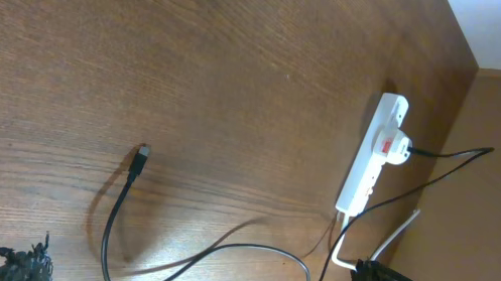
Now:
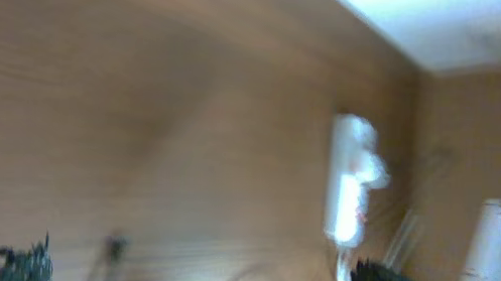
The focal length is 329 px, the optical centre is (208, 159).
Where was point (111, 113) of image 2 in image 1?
[163, 15]
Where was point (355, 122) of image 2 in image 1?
[400, 101]
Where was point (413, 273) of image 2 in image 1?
[402, 268]
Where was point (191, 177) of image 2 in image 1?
[226, 111]
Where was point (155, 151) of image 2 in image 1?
[198, 72]
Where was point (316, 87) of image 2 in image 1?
[373, 53]
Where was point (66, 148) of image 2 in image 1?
[109, 40]
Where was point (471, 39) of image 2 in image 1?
out of view
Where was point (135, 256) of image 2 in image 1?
[153, 176]
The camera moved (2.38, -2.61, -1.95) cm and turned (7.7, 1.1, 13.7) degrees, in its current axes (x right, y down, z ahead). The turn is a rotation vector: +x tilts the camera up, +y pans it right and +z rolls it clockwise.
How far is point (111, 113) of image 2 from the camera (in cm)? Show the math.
Same point in image 1: (163, 15)
Lens distortion: small
With the camera's turn undone = (163, 15) rotated by (-7.7, -1.1, -13.7) degrees = (132, 79)
Shift in y = 79 - 113 = -34 px
Pixels from centre = 79 - 159 = -80 px
Depth = (focal length · move down - pixels from centre · move ahead) / shift = (329 · (-2.61) - (-80) · (-1.95)) / (-34) = (-858.69 - 156) / (-34) = -1014.69 / (-34) = 29.8 cm
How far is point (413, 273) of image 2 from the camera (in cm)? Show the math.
Same point in image 1: (402, 268)
Lens distortion: small
With the camera's turn undone = (402, 268) rotated by (-7.7, -1.1, -13.7) degrees = (428, 266)
Shift in x = 428 - 413 = 15 px
Pixels from centre = 428 - 208 = 220 px
Depth = (focal length · move right - pixels from centre · move ahead) / shift = (329 · 2.38 - 220 · (-1.95)) / 15 = (783.02 - (-429)) / 15 = 1212.02 / 15 = 80.8 cm
